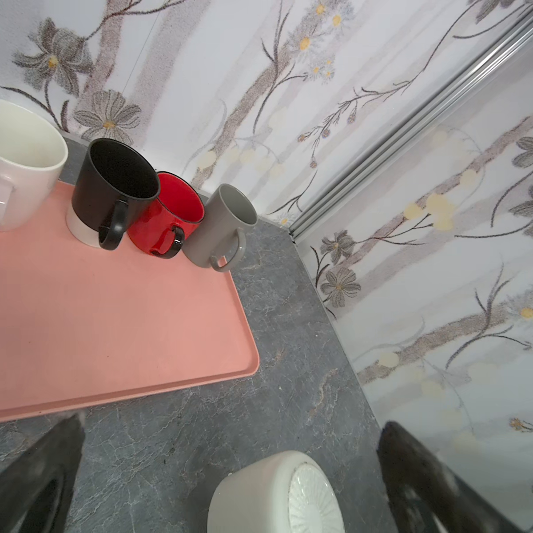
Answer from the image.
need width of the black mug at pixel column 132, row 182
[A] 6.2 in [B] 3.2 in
[B] 3.2 in
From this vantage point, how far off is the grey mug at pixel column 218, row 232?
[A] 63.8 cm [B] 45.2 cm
[B] 45.2 cm
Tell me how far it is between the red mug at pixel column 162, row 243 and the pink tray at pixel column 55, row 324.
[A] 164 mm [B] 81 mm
[A] 164 mm
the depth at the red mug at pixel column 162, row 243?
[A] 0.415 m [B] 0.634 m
[A] 0.415 m
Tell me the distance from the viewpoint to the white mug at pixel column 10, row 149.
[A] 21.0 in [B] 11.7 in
[B] 11.7 in
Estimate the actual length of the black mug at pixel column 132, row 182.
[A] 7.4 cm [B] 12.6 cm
[B] 12.6 cm
